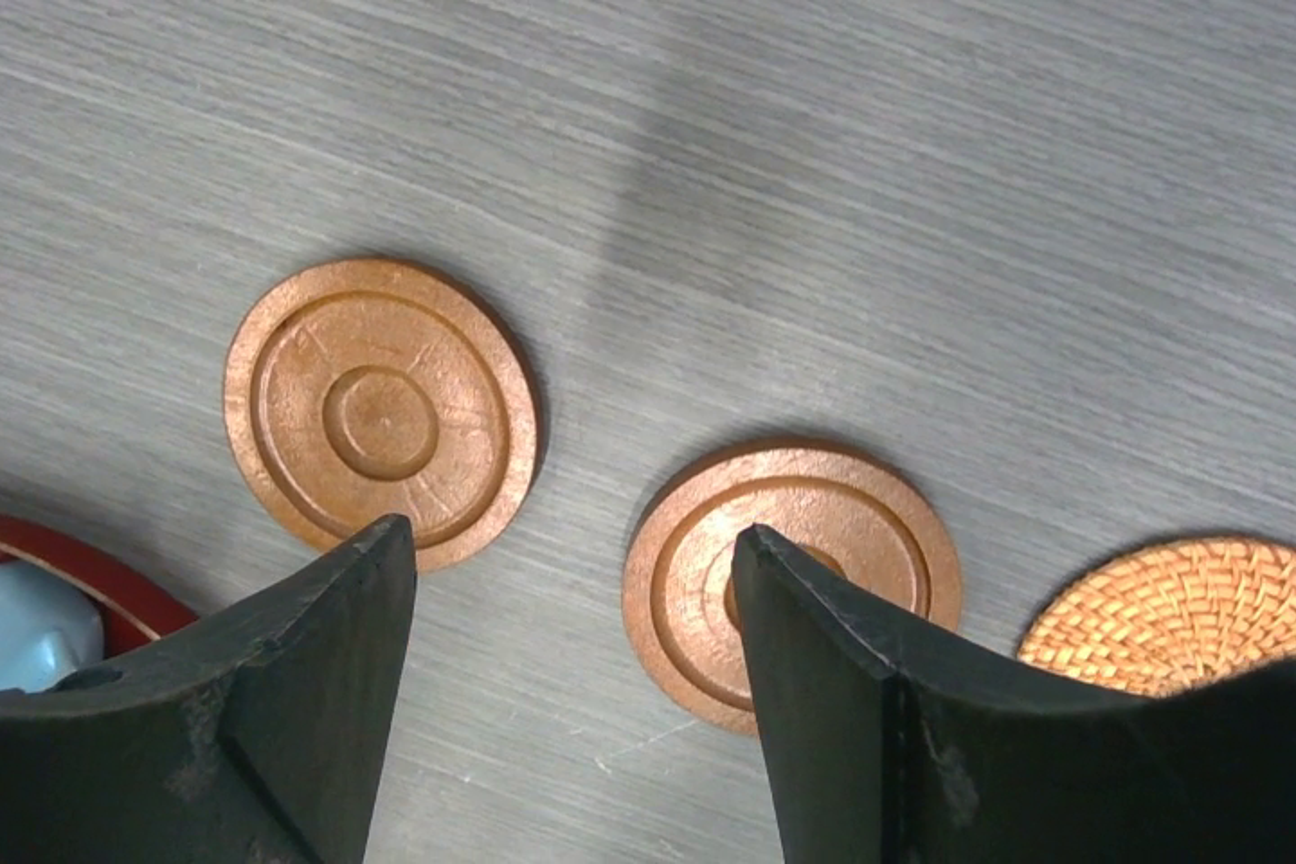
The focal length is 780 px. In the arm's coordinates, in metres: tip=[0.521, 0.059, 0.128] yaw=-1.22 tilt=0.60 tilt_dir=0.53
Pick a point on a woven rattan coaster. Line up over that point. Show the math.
Woven rattan coaster: pixel (1205, 607)
Spot straight below the gripper: (618, 401)
Offset right in the image ≈ 0.187 m
Offset up in the image ≈ -0.060 m
Image right, in the arm's axes = (cos(yaw), sin(yaw)) = (cos(-1.22), sin(-1.22)) = (0.344, -0.939)
Image up, in the arm's axes = (-sin(yaw), cos(yaw)) = (0.939, 0.344)
Move = offset right × image right + offset up × image up = 0.187 × (0.344, -0.939) + (-0.060) × (0.939, 0.344) = (0.008, -0.196) m
Target = tip + move = (0.521, 0.059) + (0.008, -0.196) = (0.529, -0.137) m
Length of the move = √(0.008² + (-0.196)²) = 0.196 m
Already lined up (within 0.02 m)? 0.196 ≥ 0.02, so no
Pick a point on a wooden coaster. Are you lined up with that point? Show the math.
Wooden coaster: pixel (382, 423)
Spot straight below the gripper: (618, 401)
Offset right in the image ≈ -0.080 m
Offset up in the image ≈ -0.009 m
Image right, in the arm's axes = (cos(yaw), sin(yaw)) = (cos(-1.22), sin(-1.22)) = (0.344, -0.939)
Image up, in the arm's axes = (-sin(yaw), cos(yaw)) = (0.939, 0.344)
Move = offset right × image right + offset up × image up = -0.080 × (0.344, -0.939) + (-0.009) × (0.939, 0.344) = (-0.036, 0.072) m
Target = tip + move = (0.521, 0.059) + (-0.036, 0.072) = (0.485, 0.131) m
Length of the move = √((-0.036)² + 0.072²) = 0.080 m
Lined up (within 0.02 m)? 0.080 ≥ 0.02, so no
